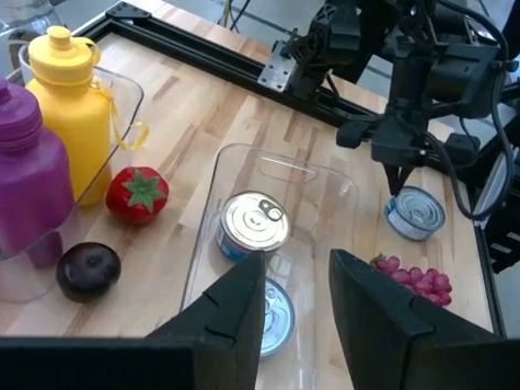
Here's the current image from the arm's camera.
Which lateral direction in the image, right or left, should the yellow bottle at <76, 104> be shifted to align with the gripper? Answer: Right
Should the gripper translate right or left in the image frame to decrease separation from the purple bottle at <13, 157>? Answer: Left
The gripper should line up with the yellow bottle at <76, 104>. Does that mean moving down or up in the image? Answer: Up
